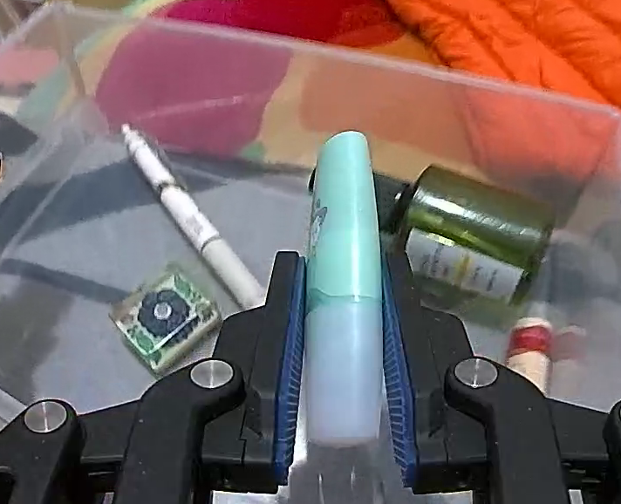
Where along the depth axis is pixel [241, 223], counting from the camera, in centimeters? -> 23.3cm
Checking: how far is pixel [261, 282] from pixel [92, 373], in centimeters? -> 7.6cm
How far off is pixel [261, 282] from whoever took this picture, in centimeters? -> 21.4cm
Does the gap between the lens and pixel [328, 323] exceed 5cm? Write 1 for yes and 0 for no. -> 1
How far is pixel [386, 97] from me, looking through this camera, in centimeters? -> 19.0cm
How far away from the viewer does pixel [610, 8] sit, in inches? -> 13.4in
